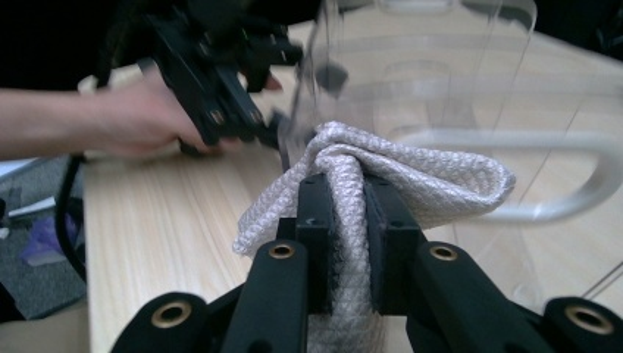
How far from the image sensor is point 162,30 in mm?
195

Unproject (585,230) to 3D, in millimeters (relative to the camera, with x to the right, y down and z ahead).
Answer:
(199, 38, 228)

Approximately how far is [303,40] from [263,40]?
250mm

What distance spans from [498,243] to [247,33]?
0.238 m

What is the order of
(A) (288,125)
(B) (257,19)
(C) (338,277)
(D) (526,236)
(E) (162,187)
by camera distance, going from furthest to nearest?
(E) (162,187) > (B) (257,19) > (D) (526,236) > (A) (288,125) > (C) (338,277)

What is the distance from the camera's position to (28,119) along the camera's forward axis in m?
0.235

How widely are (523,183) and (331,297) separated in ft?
0.829

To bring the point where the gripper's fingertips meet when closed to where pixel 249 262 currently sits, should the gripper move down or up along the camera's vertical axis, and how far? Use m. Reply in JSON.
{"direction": "down", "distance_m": 0.050}

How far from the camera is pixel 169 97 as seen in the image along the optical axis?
218 millimetres

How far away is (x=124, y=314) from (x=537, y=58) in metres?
0.523

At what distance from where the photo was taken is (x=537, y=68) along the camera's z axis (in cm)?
39.4

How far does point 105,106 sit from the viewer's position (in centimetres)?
22.8

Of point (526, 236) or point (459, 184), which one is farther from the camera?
point (526, 236)

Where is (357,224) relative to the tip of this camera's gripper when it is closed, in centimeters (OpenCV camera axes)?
(0.4, 0.4, -2.6)

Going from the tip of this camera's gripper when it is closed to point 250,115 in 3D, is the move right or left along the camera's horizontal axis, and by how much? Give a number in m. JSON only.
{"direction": "left", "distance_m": 0.044}

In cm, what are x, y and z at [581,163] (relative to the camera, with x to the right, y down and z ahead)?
(23.6, -1.2, 27.6)

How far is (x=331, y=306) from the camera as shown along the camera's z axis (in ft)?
0.257

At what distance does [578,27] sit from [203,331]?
5.717 ft

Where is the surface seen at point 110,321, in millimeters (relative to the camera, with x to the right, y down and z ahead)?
(-122, 88, 194)

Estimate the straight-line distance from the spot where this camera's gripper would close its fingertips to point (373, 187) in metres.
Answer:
0.023

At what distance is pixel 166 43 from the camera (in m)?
0.191

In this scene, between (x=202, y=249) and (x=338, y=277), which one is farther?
(x=202, y=249)

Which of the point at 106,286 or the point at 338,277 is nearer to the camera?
the point at 338,277

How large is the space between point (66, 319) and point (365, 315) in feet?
1.000

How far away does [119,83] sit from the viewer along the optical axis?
1.316 ft

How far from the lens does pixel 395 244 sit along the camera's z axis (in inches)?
2.81

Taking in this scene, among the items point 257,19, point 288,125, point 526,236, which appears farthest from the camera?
point 257,19
